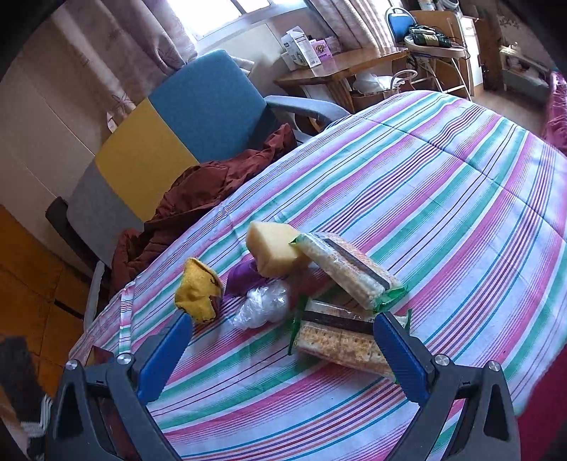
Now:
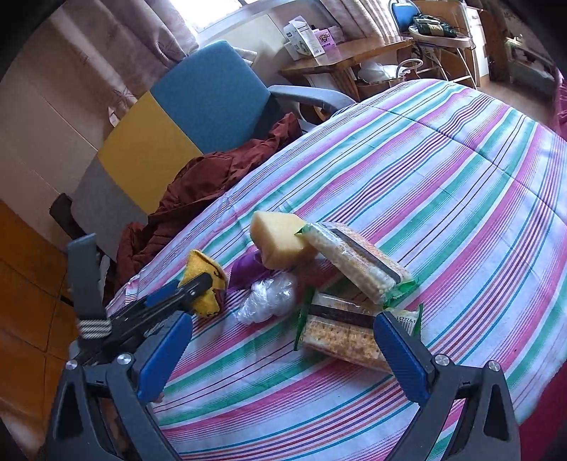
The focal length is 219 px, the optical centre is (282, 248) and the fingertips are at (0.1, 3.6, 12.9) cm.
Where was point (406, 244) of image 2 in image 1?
[396, 253]
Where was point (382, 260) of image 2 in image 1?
[372, 268]
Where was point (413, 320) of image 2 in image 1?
[402, 325]
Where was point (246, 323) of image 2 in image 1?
[242, 328]
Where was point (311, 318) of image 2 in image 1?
[304, 324]
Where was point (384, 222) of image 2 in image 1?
[375, 231]
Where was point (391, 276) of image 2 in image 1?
[381, 283]
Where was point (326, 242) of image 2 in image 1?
[319, 251]
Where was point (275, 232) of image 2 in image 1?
[270, 242]
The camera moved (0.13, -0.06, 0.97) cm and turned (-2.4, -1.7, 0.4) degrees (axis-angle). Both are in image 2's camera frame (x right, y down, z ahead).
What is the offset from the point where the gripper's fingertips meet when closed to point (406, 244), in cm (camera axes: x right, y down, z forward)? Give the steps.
Same point in image 1: (396, 253)
Lens distortion: too large to triangulate
Estimated depth ≈ 18.8 cm
Right of the camera ≈ 12.1 cm
Down from the camera ≈ -0.4 cm
Offset = (right, down, depth) - fingertips = (12.1, -0.4, 18.8) - (0.1, 3.6, 12.9) = (12.0, -4.0, 5.9) cm
Would closing now pinch that exact spot? no
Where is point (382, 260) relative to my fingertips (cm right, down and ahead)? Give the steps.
Same point in image 1: (372, 268)
Lens distortion: small
Corrected for the turn = (372, 268) rotated by (2.4, 1.7, -0.4) degrees = (380, 258)
Parallax in x = 380 - 382 = -2 px, too small to triangulate
Estimated depth ≈ 16.3 cm
Right of the camera ≈ 8.1 cm
Down from the camera ≈ 0.9 cm
Offset = (right, down, depth) - fingertips = (8.1, 0.9, 16.3) - (0.1, 3.6, 12.9) = (8.0, -2.7, 3.4) cm
Would closing now pinch that exact spot? no
